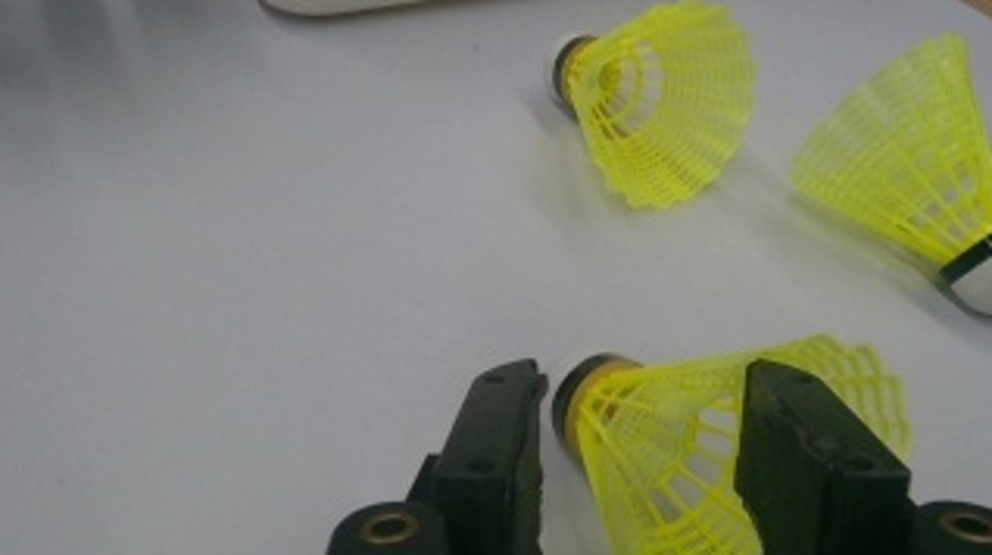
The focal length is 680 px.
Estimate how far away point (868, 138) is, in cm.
20.3
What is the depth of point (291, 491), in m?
0.16
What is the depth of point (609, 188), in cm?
23.6
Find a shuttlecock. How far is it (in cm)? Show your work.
Pixel: (647, 82)
Opposite edges: (584, 132), (753, 75)
Size in the image = sqrt((753 - 584)^2 + (132 - 75)^2) = 178 px
Real size: about 6.0 cm
Depth = focal length * real size / size in the image = 680 * 6.0 / 178 = 22.9 cm
